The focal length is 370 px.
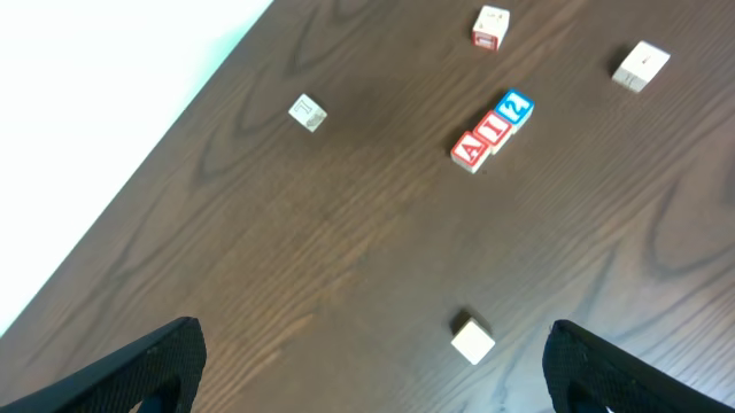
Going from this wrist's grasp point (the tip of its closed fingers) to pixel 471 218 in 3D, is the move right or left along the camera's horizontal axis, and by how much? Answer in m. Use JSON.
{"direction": "right", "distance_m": 0.112}

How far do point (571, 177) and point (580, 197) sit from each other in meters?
0.02

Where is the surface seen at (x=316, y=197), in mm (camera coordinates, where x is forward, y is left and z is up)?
(466, 67, 11)

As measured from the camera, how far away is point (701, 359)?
33.6 centimetres

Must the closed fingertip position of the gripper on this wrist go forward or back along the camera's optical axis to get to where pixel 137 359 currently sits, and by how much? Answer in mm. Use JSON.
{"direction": "back", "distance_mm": 25}

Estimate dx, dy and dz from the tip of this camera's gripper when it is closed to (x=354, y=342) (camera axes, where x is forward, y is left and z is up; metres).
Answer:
(0.332, 0.017, -0.122)

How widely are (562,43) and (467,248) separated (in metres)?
0.25

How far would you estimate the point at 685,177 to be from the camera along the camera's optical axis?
14.14 inches

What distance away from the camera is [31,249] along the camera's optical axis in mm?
533

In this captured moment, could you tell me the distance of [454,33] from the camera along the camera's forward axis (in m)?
0.45

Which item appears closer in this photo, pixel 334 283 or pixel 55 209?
pixel 334 283

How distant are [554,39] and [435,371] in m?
0.39

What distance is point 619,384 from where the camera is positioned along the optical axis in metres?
0.07

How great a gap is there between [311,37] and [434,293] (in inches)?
14.46

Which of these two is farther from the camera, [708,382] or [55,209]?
[55,209]

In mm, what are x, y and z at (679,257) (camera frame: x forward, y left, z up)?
(352, -295, -49)

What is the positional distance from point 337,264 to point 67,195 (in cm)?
40.1

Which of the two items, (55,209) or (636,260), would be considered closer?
(636,260)

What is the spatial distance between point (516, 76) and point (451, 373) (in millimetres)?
334

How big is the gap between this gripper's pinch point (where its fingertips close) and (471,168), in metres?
0.32

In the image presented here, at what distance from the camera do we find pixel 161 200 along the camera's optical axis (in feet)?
1.75

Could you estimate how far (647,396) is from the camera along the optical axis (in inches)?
2.40

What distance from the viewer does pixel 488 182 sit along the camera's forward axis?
0.41m

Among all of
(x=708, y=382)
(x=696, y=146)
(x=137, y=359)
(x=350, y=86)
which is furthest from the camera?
(x=350, y=86)

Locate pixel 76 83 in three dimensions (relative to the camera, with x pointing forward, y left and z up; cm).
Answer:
(43.9, 34.9, 14.7)

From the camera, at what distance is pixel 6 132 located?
1.388 feet

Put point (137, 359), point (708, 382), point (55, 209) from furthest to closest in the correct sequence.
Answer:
point (55, 209), point (708, 382), point (137, 359)
